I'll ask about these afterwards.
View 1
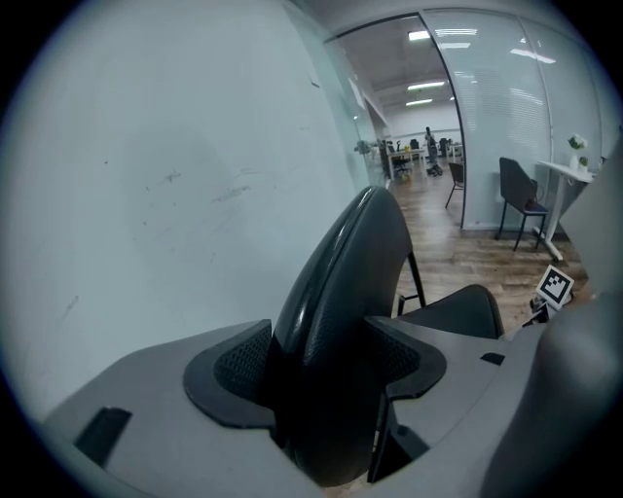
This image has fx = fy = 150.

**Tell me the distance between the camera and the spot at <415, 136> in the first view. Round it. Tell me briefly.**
Close to 165 inches.

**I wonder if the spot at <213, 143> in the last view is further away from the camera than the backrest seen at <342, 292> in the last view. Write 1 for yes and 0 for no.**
1

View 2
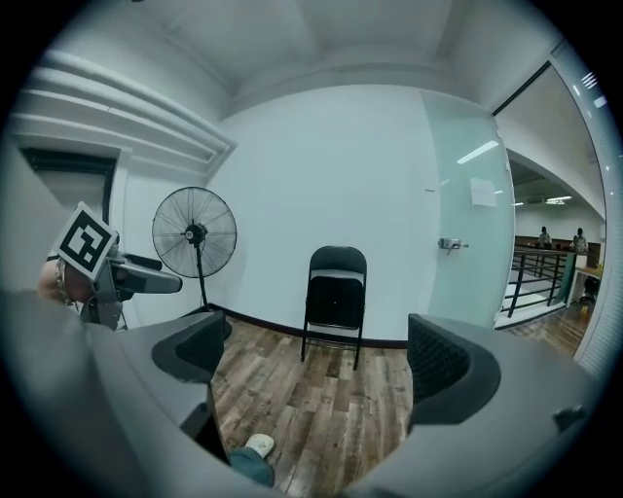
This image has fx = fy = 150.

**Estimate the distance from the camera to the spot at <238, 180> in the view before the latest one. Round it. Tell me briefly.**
It's 12 inches away.

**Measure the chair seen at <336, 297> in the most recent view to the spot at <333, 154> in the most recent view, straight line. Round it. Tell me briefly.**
Looks like 46 inches.

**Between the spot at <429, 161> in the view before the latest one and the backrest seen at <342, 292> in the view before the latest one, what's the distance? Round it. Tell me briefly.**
Around 240 inches, point to point.

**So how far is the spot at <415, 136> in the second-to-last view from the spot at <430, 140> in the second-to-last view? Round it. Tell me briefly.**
33 inches

